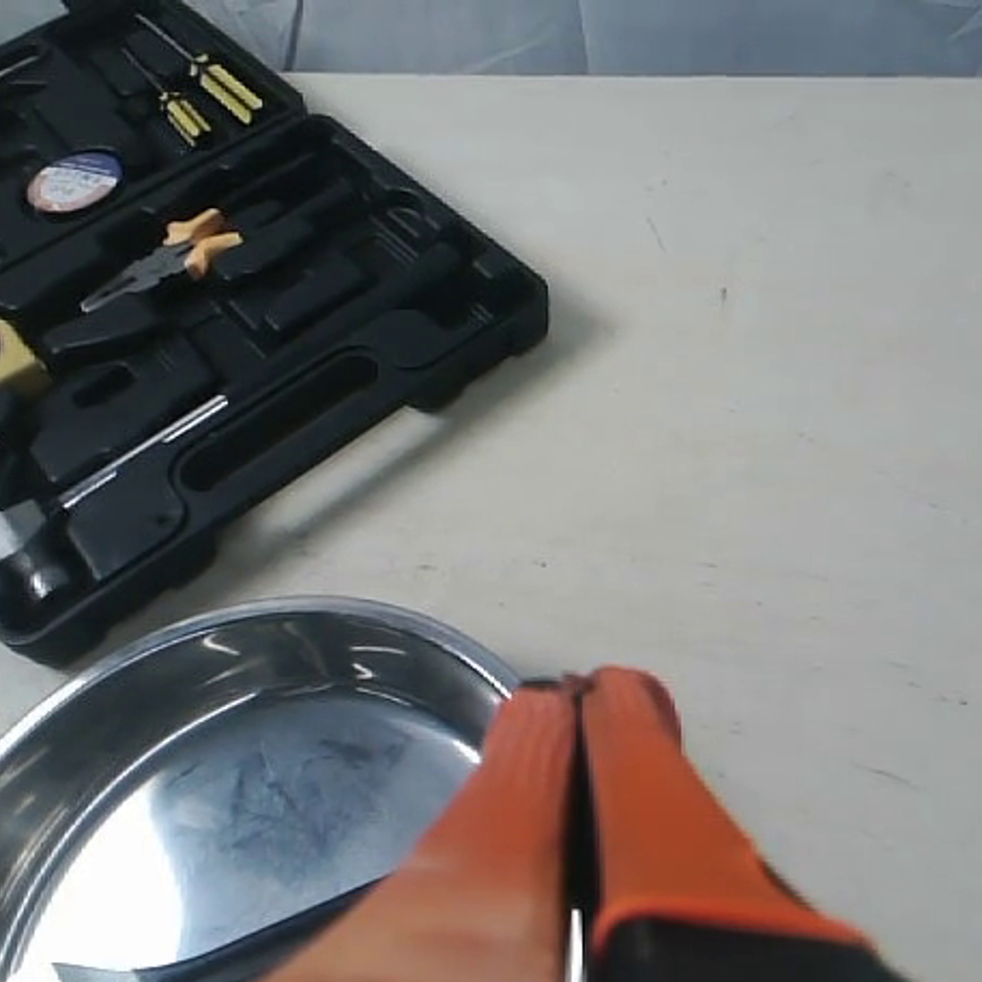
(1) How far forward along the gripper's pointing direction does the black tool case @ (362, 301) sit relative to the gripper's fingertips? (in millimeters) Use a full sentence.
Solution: Only counting the approach direction, the black tool case @ (362, 301) is forward of the fingertip plane by 389 millimeters.
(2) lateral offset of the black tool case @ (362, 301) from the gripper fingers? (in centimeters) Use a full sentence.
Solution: Measured left/right from the fingertips, the black tool case @ (362, 301) sits 9.9 centimeters left.
